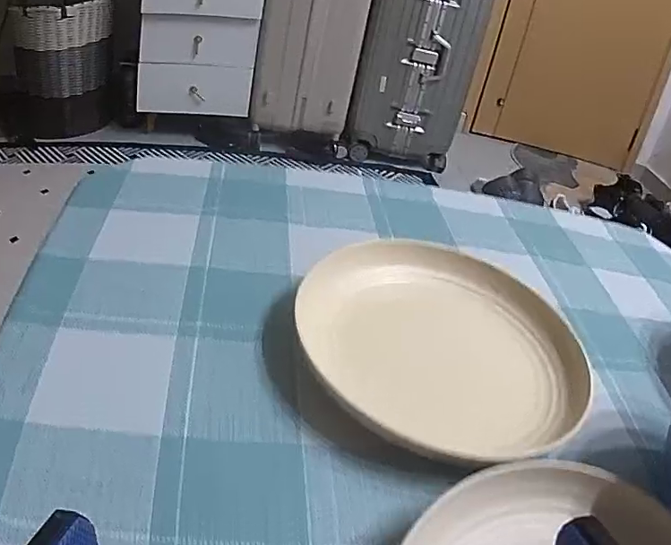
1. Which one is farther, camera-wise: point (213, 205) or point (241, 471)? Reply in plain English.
Point (213, 205).
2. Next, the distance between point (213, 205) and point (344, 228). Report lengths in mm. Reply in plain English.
That's roughly 124 mm.
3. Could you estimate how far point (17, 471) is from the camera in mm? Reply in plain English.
About 243 mm from the camera.
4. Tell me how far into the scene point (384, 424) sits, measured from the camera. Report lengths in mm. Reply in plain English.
Looks like 295 mm.
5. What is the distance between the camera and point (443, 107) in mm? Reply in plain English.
I'd say 1869 mm.
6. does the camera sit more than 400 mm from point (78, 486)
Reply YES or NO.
NO
